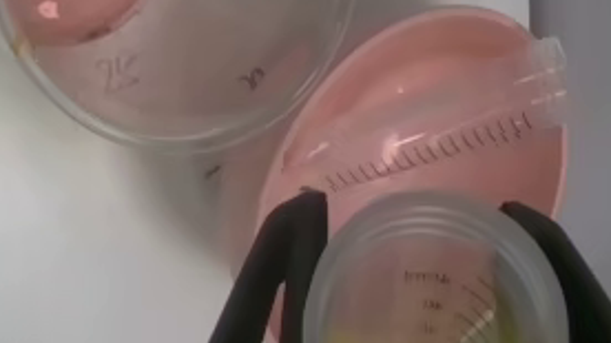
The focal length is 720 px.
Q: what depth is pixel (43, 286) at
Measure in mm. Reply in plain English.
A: The distance from the camera to pixel (43, 286) is 266 millimetres.
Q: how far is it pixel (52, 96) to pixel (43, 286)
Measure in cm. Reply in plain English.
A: In the real scene, pixel (52, 96) and pixel (43, 286) are separated by 7.2 centimetres, point to point.
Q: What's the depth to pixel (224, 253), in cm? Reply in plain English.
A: Pixel (224, 253) is at a depth of 30.5 centimetres.
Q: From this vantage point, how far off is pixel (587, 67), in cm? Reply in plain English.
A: Pixel (587, 67) is at a depth of 34.8 centimetres.
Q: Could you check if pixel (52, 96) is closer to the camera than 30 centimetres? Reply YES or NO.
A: YES
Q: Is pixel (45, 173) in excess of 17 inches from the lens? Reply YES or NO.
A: NO
